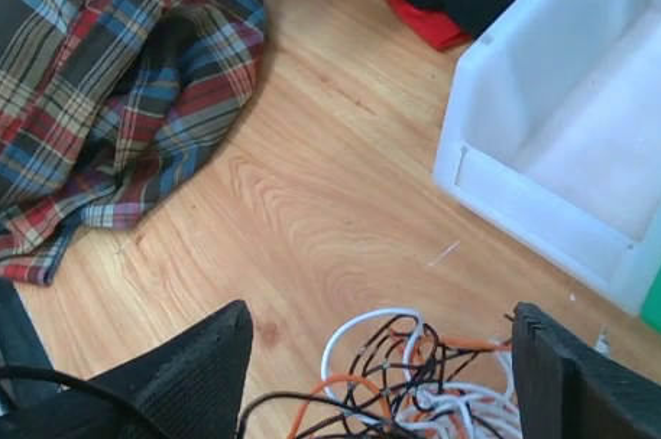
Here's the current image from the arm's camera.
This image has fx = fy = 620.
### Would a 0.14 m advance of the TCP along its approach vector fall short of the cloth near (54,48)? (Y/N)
Y.

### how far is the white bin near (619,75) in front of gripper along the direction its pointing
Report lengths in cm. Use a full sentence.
Looking down the gripper's axis, the fingertips are behind the white bin near (619,75) by 21.1 cm.

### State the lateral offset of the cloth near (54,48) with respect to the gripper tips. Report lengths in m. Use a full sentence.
The horizontal offset in the image from the tool tip to the cloth near (54,48) is 0.211 m left.

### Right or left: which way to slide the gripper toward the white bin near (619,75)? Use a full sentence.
Aligning the TCP with the white bin near (619,75) requires a shift to the right.

